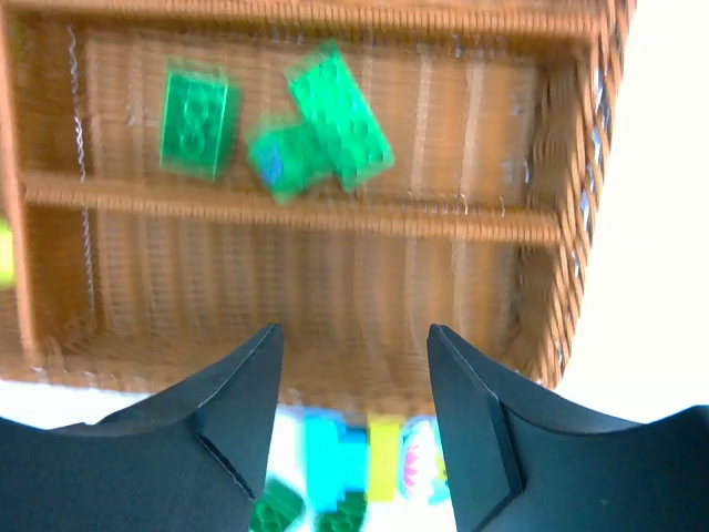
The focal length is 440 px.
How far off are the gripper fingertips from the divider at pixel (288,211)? Approximately 7.7 cm.
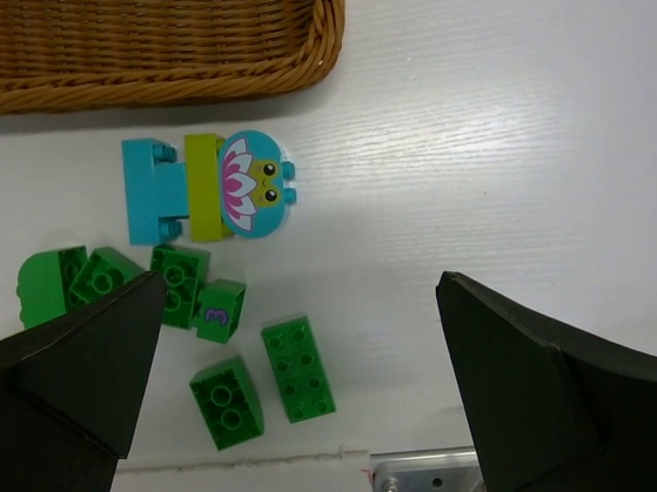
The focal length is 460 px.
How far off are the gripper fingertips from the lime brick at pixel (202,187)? Approximately 14.1 cm.
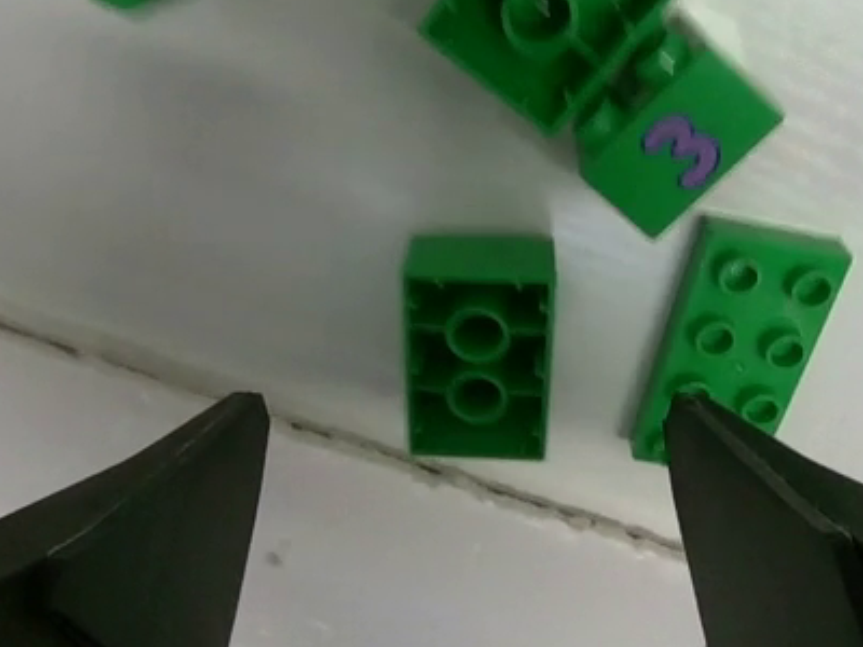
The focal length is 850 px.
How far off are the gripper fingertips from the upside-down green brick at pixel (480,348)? Approximately 3.3 cm.
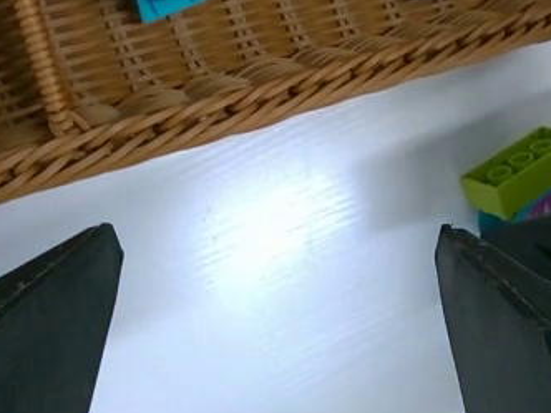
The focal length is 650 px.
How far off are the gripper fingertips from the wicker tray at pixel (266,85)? Approximately 11.5 cm.
